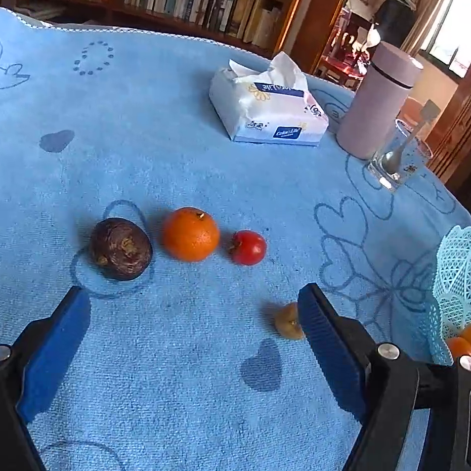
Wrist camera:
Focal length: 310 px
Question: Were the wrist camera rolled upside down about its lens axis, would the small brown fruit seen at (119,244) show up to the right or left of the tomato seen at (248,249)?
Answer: right

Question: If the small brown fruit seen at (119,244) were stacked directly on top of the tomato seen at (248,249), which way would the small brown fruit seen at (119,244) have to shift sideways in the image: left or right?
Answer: right

